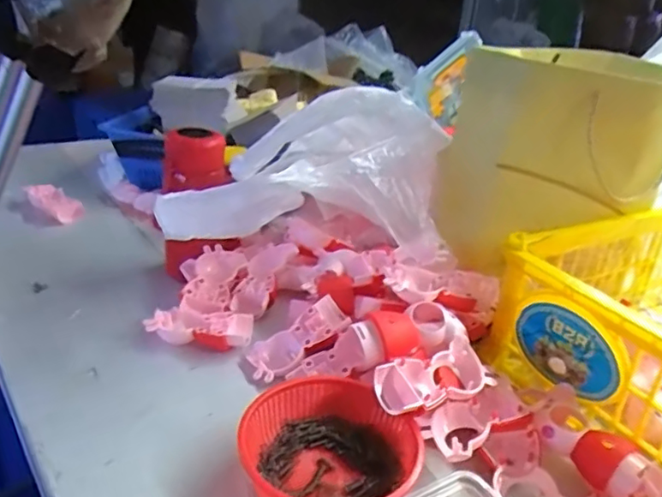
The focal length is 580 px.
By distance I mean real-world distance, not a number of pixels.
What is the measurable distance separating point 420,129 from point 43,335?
0.455 metres

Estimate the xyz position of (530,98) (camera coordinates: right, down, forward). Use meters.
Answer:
(0.205, -0.154, 0.589)

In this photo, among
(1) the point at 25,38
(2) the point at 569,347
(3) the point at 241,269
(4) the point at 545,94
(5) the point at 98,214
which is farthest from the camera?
(5) the point at 98,214

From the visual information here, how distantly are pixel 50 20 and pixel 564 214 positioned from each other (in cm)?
53.0

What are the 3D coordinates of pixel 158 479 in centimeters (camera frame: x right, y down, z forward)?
(-13.0, 17.4, 44.0)

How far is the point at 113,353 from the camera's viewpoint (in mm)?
577

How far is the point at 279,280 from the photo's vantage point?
71.6 cm

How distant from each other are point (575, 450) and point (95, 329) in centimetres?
47.5

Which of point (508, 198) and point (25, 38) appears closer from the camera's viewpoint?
point (25, 38)

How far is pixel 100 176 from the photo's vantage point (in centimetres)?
104.9

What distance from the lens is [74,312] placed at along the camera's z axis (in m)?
0.640

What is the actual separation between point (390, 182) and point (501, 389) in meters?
0.233

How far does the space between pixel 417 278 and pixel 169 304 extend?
27.0 centimetres

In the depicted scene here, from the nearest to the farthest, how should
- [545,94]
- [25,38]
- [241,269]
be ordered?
[25,38] → [545,94] → [241,269]

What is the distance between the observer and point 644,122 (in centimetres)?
59.2

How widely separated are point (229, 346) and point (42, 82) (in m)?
0.299

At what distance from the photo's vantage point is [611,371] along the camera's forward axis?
48.0 centimetres

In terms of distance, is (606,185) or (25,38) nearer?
(25,38)

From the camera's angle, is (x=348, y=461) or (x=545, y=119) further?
(x=545, y=119)

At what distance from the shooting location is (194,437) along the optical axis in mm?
484

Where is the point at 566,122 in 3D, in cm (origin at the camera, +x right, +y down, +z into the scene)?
(24.0, -12.8, 58.5)

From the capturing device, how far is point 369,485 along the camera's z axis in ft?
1.451

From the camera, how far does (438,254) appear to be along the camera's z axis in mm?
617
